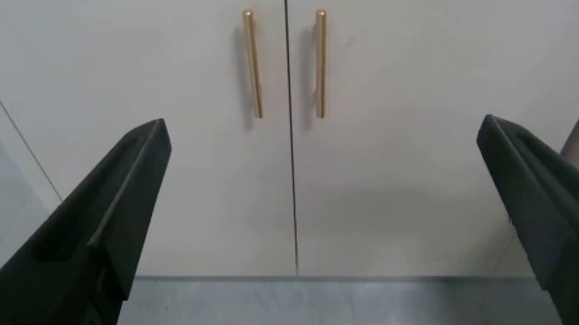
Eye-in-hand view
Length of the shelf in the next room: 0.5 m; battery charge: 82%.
Q1. Checking: how far is the spot at (x=67, y=120) from my camera right now, in cm? Leave out the unit.
A1. 60.8

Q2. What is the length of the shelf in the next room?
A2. The shelf in the next room is 0.5 m long.

Q3. what is distance of the cabinet doors near (x=400, y=106) to the camera
Measure in cm. Leave out the unit.
A3. 58.5

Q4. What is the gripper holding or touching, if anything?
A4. Nothing that can be seen.

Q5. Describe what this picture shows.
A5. A wrist or hand-held gripper camera looks at a pair of closed pale cabinet doors with gold-coloured bar handles, with dark gripper fingers at the left and right edges.

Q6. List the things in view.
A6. Pale doors, two gold-coloured handles, dark gripper fingers, grey surface.

